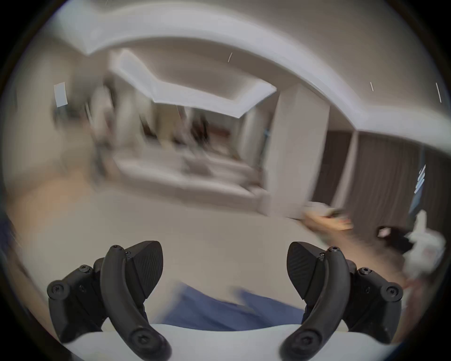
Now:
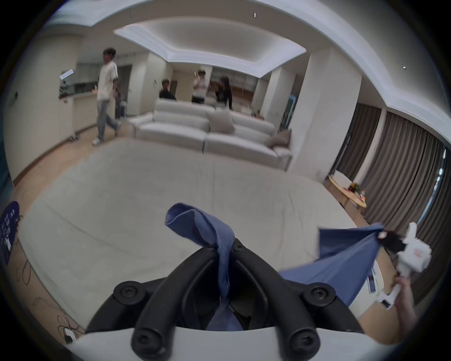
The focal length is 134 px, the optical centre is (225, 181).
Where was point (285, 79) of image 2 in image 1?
[259, 118]
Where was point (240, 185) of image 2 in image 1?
[209, 233]
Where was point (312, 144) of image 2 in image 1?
[286, 180]
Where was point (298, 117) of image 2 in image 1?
[271, 155]
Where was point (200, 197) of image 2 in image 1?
[173, 246]
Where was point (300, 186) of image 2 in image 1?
[269, 226]
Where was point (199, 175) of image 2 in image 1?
[174, 227]
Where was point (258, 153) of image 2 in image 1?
[235, 195]
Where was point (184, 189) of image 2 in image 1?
[161, 240]
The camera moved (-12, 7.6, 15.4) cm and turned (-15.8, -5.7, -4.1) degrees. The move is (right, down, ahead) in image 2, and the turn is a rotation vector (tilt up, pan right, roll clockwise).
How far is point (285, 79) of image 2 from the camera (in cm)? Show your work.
Same point in image 1: (259, 118)
Lens distortion: too large to triangulate
Depth by eye ≈ 268.5 cm
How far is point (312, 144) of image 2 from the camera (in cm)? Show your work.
Same point in image 1: (286, 180)
Lens distortion: too large to triangulate
Depth by eye ≈ 166.7 cm
